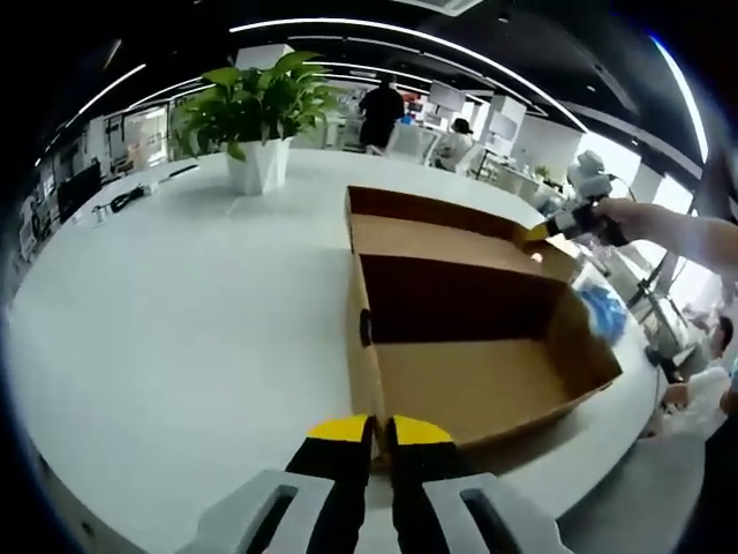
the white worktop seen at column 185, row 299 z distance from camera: 23.0 centimeters
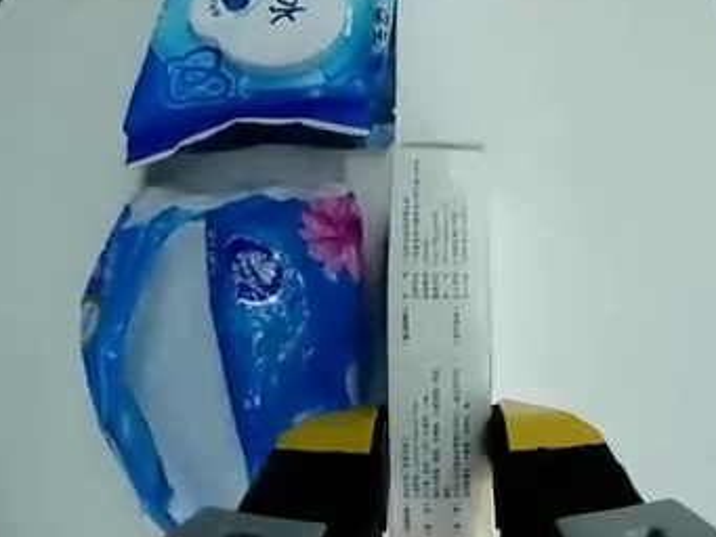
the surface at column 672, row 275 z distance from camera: 17.0 centimeters
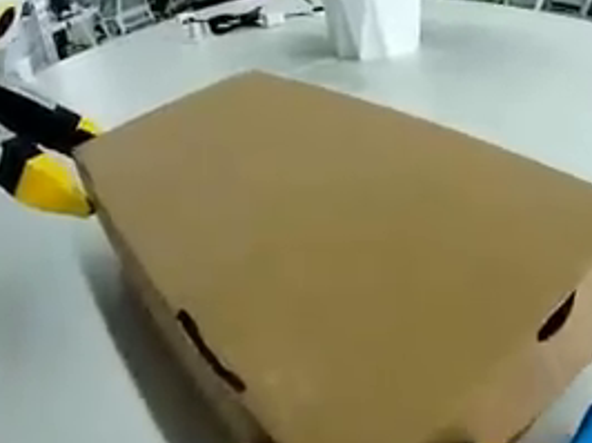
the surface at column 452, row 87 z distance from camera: 51.6 centimeters
